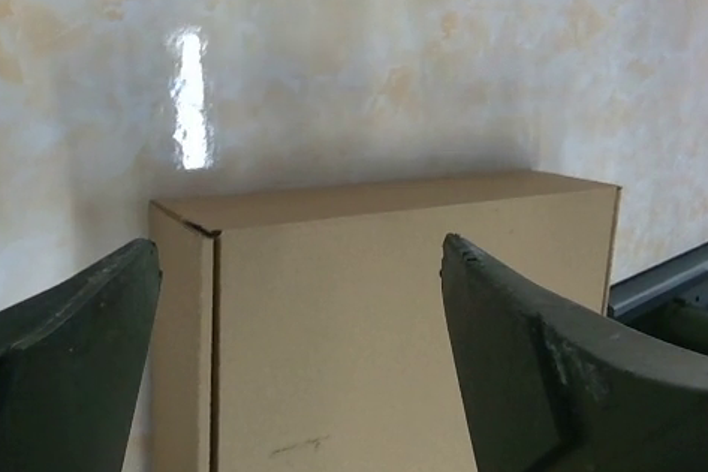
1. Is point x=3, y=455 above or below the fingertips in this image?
In the image, point x=3, y=455 is below the fingertips.
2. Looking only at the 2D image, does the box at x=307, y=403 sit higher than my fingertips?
No.
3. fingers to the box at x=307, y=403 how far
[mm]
Estimated at 112 mm.
